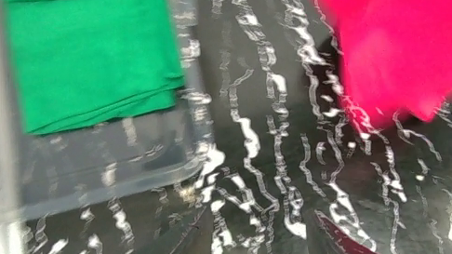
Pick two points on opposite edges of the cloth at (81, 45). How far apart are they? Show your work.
True size ≈ 20.9 cm
Edge pixels: (12, 61), (172, 26)
Apparent size = √((172 − 12)² + (61 − 26)²) = 164 px
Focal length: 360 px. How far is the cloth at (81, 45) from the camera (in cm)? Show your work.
Depth = focal length × true size / apparent size = 360 × 20.9 / 164 = 45.9 cm
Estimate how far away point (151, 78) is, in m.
0.444
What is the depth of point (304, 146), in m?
0.448
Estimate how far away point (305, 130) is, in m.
0.453
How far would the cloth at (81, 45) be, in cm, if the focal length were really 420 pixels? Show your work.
Depth = focal length × true size / apparent size = 420 × 20.9 / 164 = 53.5 cm
